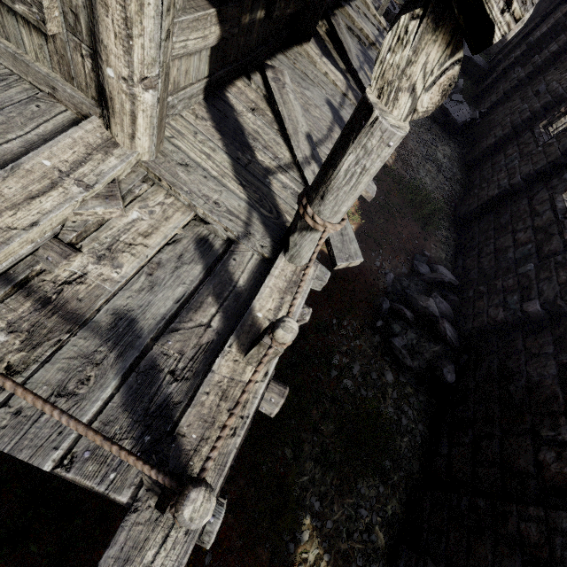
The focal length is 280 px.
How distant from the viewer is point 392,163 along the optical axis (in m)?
10.2

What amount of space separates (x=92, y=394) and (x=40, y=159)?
1.92 metres

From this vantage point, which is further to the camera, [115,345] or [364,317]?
[364,317]

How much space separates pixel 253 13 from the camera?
3754 mm

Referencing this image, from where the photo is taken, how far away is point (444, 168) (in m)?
12.0

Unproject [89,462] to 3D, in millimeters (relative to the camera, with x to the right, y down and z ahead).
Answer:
(-1283, 1183, 1870)

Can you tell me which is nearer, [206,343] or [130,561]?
[130,561]

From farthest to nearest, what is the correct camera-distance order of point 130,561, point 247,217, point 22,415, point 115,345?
point 247,217
point 115,345
point 22,415
point 130,561

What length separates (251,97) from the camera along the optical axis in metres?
4.24

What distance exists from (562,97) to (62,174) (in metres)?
15.5

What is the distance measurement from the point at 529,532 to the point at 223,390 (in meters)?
4.49

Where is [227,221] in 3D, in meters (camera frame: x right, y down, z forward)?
(-0.61, -0.67, 3.07)

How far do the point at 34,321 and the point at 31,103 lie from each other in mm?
1978

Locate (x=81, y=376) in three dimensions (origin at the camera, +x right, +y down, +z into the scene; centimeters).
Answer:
(-147, 68, 207)

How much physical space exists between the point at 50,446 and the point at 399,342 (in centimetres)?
600

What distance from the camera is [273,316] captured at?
111 inches

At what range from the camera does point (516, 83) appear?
1430cm

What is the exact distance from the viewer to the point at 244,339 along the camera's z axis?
2.61m

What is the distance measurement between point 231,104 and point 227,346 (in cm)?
338

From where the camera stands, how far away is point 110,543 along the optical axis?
1.74 meters

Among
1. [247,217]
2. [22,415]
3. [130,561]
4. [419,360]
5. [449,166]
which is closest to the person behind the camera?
[130,561]

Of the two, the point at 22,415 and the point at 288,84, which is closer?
the point at 22,415

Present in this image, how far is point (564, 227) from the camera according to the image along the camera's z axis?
664 cm
